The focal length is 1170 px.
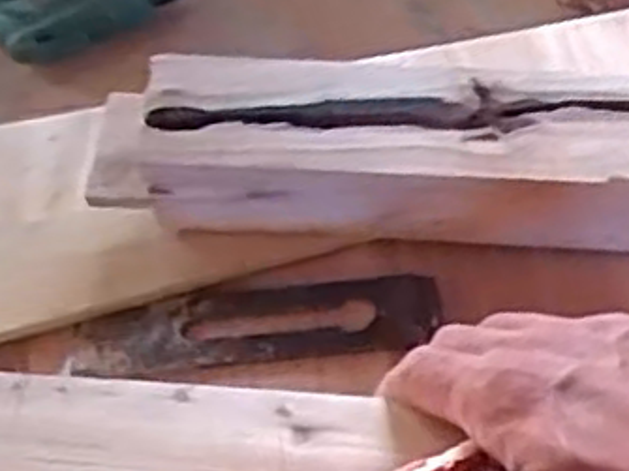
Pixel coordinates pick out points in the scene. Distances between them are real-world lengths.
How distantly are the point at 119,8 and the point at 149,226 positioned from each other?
812mm

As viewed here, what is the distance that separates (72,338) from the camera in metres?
0.54

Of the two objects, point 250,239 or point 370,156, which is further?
point 250,239

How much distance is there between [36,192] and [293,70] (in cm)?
15.7

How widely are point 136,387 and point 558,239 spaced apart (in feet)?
0.67

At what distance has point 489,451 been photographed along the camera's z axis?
38.8 centimetres

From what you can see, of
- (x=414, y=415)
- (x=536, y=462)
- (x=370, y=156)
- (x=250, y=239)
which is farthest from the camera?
(x=250, y=239)

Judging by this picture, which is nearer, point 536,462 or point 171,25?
point 536,462

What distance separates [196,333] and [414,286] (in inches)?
3.98

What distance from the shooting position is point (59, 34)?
1.33 metres

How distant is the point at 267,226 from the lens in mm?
552

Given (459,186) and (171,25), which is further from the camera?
(171,25)

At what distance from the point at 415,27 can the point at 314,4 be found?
131 mm

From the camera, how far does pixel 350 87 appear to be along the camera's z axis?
0.52m

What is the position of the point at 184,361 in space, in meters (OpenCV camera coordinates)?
(-0.057, 0.056, 0.527)

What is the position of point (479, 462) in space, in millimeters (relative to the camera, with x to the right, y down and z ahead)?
(55, 76, 391)

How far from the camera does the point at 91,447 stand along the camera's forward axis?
0.45 metres

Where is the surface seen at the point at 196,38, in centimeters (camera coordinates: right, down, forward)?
(-13.7, -22.9, 137.3)

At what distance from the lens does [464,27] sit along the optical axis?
1.40 metres

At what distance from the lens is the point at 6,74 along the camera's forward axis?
134.9 cm

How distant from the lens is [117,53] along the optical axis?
1370 millimetres

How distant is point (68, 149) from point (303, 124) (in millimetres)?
157

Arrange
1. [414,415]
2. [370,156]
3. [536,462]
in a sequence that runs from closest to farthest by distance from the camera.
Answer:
[536,462]
[414,415]
[370,156]
